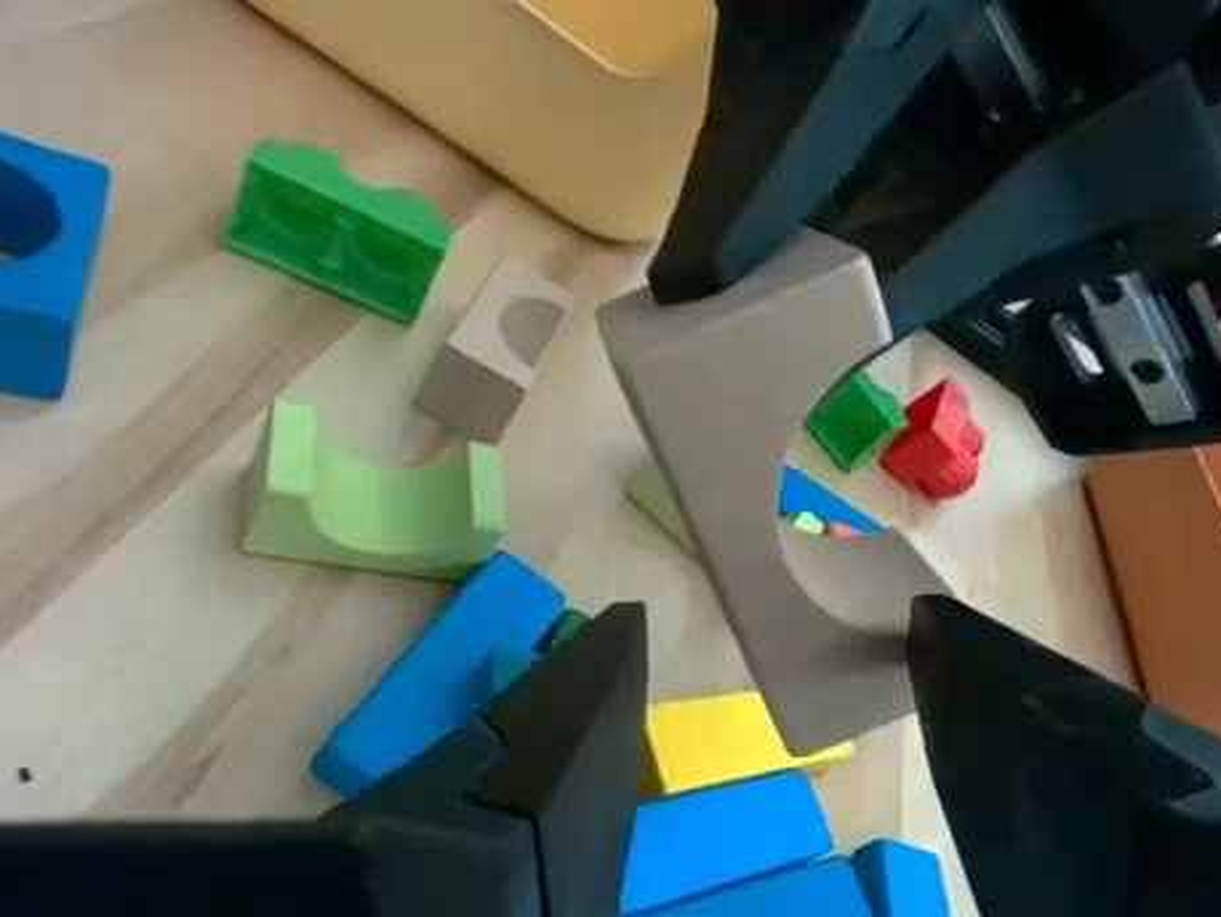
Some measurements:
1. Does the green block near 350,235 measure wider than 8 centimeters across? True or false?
false
